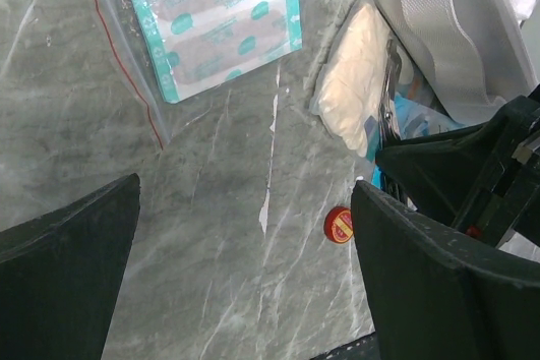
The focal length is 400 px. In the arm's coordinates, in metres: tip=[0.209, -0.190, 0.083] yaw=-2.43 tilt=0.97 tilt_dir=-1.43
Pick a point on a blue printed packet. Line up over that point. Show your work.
Blue printed packet: at (217, 6)
Going straight down, the gripper lands at: (164, 160)
Gap right in the picture ≈ 0.020 m
Gap up in the picture ≈ 0.077 m
Picture right, in the arm's axes = (cos(yaw), sin(yaw)) = (cos(-2.43), sin(-2.43)) = (-0.757, -0.653)
Picture up, in the arm's axes = (-sin(yaw), cos(yaw)) = (0.653, -0.757)
Move = gap right × picture right + gap up × picture up = 0.020 × (-0.757, -0.653) + 0.077 × (0.653, -0.757) = (0.035, -0.071) m
New position = tip + move = (0.209, -0.190) + (0.035, -0.071) = (0.244, -0.261) m
Length of the move = √(0.035² + (-0.071)²) = 0.079 m
Lined up before the move (within 0.02 m)? 0.079 ≥ 0.02, so no
